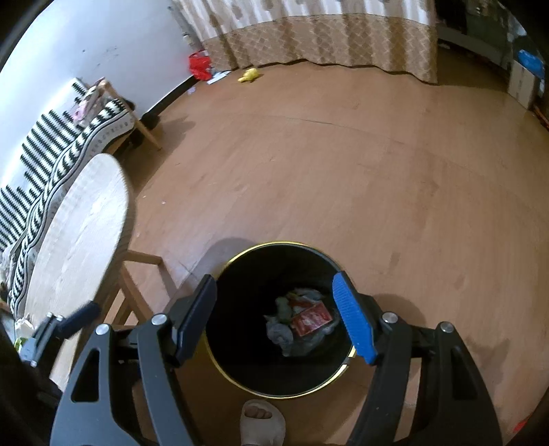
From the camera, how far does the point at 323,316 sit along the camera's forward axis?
1.474 feet

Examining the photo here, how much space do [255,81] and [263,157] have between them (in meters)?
0.90

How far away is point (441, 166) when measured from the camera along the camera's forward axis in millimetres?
558

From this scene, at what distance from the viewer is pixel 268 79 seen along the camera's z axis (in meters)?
1.23

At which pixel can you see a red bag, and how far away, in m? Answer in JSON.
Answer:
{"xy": [200, 65], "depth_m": 1.551}

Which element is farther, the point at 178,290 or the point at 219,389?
the point at 178,290

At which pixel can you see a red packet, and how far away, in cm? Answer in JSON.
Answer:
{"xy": [311, 319], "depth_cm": 45.5}

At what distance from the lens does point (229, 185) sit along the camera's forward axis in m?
0.79

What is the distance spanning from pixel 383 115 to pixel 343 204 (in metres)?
0.52

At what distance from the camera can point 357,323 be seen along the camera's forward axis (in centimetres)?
7.9

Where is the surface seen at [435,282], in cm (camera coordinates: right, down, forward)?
(41.9, 14.9, 42.0)

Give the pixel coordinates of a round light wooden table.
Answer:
(79,223)

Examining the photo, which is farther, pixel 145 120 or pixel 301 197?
pixel 145 120

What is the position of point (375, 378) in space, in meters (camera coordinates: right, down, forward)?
(0.033, 0.049, 0.049)

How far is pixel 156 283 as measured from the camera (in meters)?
0.68

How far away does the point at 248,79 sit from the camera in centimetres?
128.9

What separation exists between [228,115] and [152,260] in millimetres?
895

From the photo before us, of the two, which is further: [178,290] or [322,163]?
[322,163]

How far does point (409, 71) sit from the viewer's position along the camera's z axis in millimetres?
840

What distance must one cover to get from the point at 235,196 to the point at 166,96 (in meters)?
1.70

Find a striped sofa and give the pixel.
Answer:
(51, 154)
